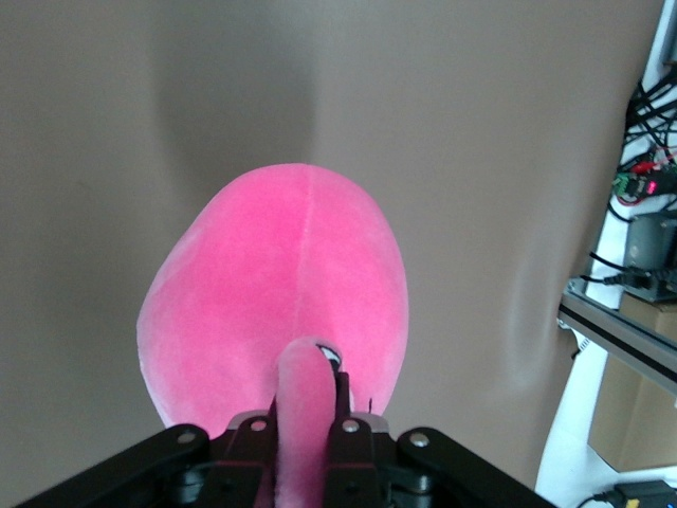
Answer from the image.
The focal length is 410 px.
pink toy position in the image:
(275, 296)
